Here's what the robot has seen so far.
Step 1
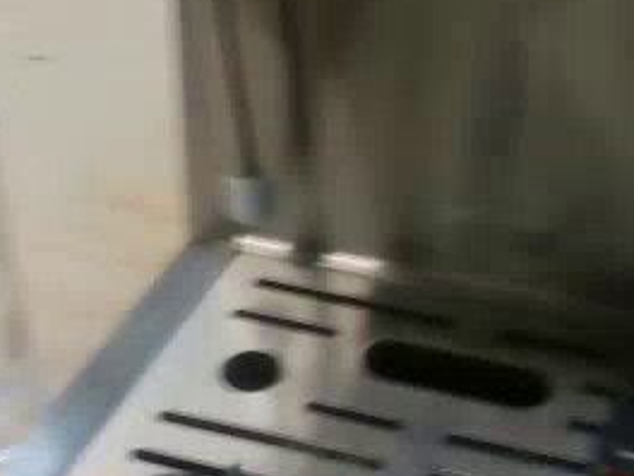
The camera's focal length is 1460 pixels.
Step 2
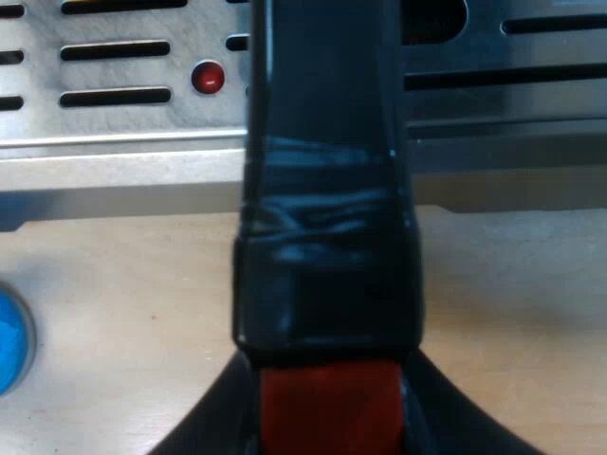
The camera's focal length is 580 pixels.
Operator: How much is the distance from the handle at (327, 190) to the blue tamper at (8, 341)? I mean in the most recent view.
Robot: 18.8 centimeters
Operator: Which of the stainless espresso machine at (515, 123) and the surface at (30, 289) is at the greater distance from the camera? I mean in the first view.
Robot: The surface at (30, 289) is more distant.
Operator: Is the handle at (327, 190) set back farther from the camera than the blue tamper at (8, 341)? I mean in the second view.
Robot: no
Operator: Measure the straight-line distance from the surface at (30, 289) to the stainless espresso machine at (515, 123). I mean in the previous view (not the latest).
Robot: roughly 22.3 centimeters
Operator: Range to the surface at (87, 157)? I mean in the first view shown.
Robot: Its depth is about 63.5 centimeters.
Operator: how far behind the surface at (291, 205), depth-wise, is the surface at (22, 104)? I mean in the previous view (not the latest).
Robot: Approximately 20.7 centimeters.
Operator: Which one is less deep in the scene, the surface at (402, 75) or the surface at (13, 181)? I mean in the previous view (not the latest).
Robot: It's the surface at (402, 75).
